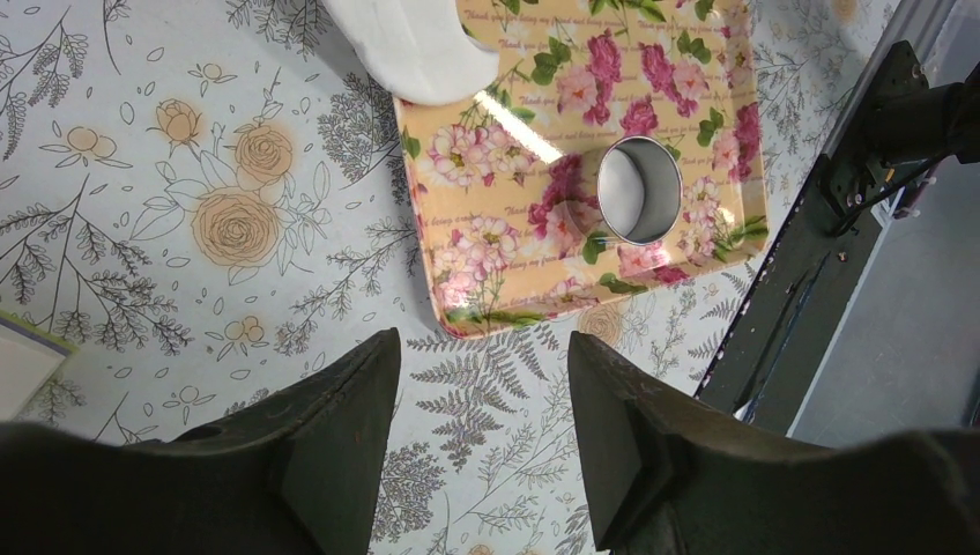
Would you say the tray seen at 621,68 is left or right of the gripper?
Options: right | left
right
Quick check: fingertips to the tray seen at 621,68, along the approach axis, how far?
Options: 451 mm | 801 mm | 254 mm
254 mm
